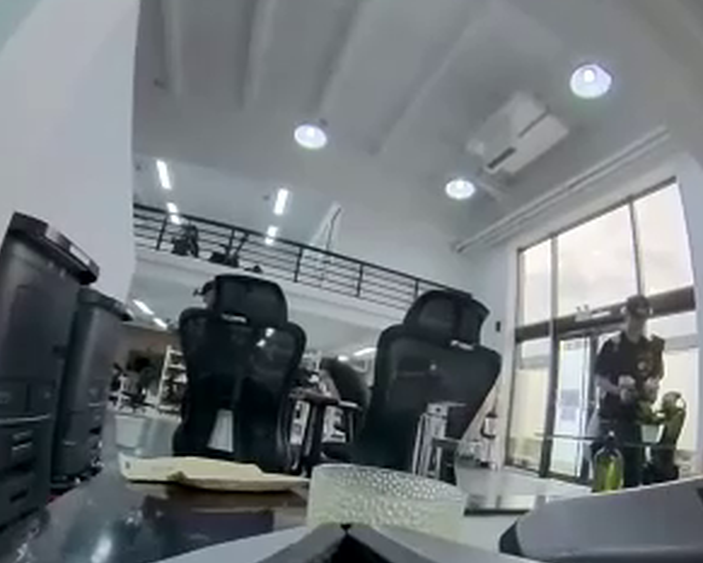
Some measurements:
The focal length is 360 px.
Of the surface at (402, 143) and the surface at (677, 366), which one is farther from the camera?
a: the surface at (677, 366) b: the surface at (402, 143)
b: the surface at (402, 143)
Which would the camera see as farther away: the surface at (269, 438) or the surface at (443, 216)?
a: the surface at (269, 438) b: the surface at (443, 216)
b: the surface at (443, 216)
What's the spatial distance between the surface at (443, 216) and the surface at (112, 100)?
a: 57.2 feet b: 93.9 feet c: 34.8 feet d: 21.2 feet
d: 21.2 feet
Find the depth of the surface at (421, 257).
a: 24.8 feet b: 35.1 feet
a: 24.8 feet
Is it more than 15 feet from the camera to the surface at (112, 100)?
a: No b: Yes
a: No
